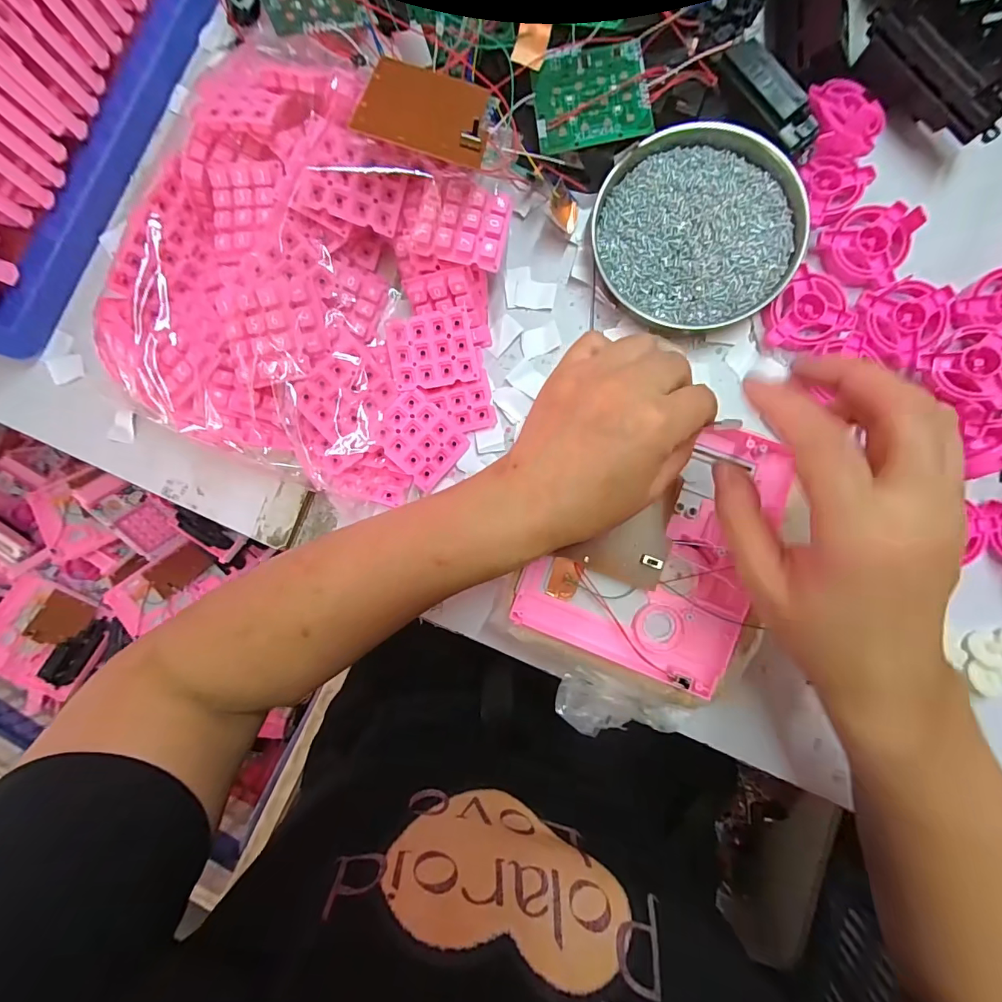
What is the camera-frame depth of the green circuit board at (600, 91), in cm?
29.8
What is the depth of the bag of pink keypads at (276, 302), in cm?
30.8
